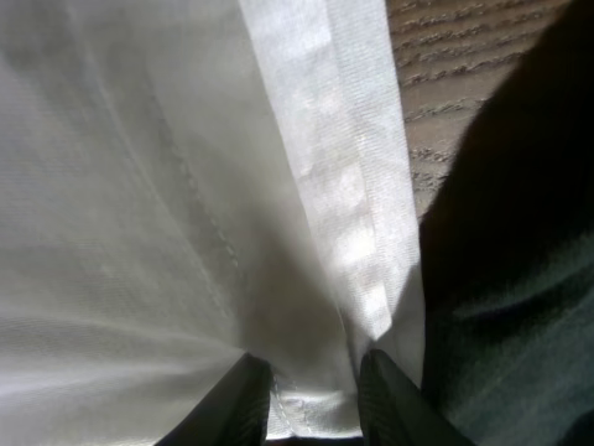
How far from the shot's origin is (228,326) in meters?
0.09

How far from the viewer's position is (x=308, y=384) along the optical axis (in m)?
0.10

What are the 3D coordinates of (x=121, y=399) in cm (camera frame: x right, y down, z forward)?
(-4.5, 4.6, 10.6)

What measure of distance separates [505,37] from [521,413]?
101 millimetres

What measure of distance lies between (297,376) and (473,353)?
1.70 inches

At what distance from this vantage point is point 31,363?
9.7 cm

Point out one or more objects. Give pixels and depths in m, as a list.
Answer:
- pinched hem [319, 413]: 0.106 m
- white hem [329, 186]: 0.080 m

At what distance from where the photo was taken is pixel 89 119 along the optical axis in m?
0.07

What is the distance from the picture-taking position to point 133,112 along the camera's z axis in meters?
0.07

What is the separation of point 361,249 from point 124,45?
0.06 meters

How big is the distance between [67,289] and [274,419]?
0.06 meters

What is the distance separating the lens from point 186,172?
79 millimetres

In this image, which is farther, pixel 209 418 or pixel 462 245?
pixel 462 245

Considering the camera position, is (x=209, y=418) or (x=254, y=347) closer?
(x=209, y=418)

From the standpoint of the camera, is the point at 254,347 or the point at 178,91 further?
the point at 254,347

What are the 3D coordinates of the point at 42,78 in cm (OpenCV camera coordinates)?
(-4.2, -2.4, 6.8)

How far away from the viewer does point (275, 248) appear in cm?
8.7

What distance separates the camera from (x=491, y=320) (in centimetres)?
9.4
